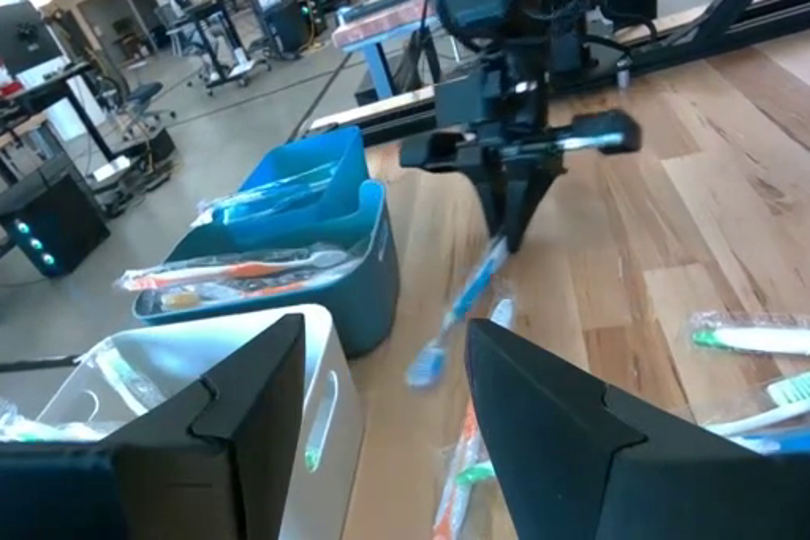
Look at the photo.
Query: How far is the small rectangular blue plastic bin near [306, 230] from the end effector fingertips? [cm]
Result: 36.7 centimeters, roughly.
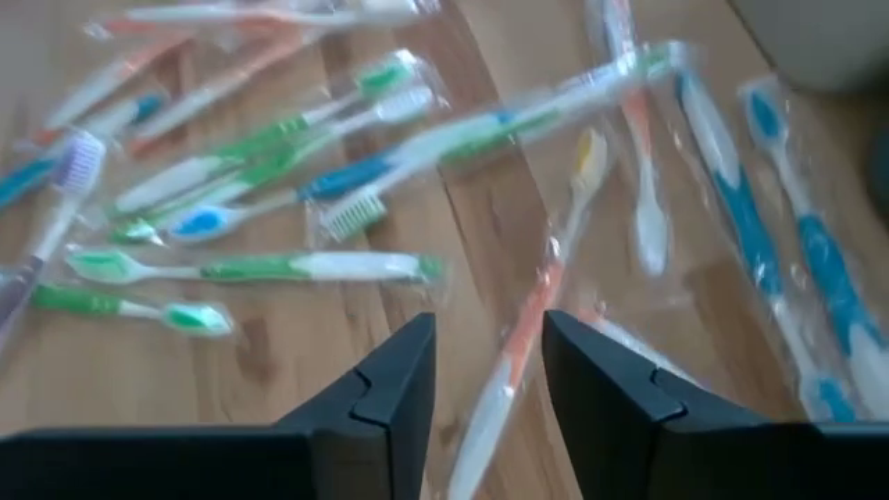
Query: How far is the orange toothbrush near [517, 353] from the end effector fingertips? [cm]
Result: 9.2 centimeters, roughly.
